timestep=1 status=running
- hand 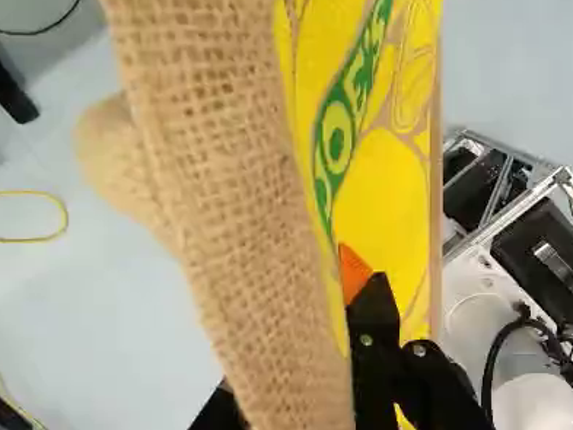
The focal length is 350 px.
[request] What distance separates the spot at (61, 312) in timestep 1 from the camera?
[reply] 142 cm.
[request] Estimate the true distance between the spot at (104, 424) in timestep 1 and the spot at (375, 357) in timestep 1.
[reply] 192 cm.
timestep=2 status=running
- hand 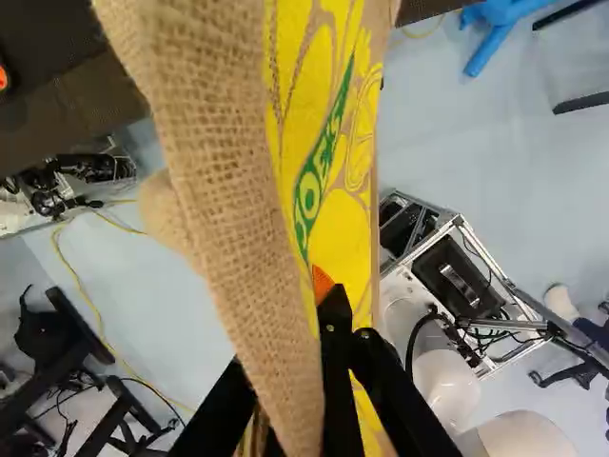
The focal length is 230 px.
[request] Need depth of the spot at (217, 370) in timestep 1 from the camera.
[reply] 143 cm.
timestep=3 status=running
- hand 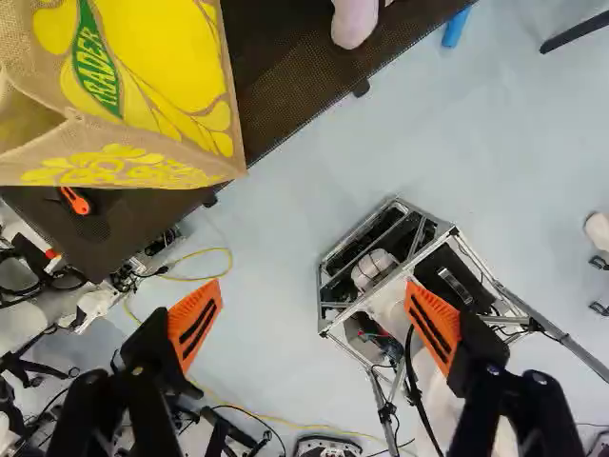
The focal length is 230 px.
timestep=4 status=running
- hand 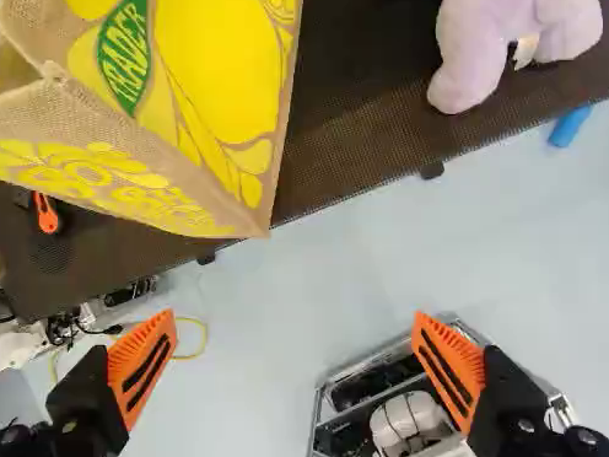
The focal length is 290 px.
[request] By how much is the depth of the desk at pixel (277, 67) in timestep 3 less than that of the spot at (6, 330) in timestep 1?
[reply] 108 cm.
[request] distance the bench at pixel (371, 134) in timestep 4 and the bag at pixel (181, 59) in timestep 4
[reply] 26 cm.
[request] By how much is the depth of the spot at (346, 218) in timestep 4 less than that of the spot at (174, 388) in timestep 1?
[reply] 46 cm.
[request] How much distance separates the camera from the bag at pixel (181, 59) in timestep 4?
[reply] 30 cm.
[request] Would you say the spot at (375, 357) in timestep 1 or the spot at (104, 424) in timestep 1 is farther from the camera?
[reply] The spot at (104, 424) in timestep 1.
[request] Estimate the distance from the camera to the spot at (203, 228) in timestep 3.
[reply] 116 cm.
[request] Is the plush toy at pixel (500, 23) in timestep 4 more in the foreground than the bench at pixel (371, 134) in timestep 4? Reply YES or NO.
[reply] YES.
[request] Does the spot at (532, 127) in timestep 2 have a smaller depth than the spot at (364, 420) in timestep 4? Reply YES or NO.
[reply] NO.
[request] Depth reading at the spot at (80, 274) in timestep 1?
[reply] 134 cm.
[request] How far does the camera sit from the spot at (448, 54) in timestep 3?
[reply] 93 cm.
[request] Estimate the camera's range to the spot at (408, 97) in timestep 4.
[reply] 43 cm.
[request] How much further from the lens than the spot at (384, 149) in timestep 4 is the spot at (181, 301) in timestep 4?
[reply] 67 cm.
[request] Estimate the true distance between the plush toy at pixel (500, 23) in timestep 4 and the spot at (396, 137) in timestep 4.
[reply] 15 cm.
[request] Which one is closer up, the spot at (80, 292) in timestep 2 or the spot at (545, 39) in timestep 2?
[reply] The spot at (545, 39) in timestep 2.
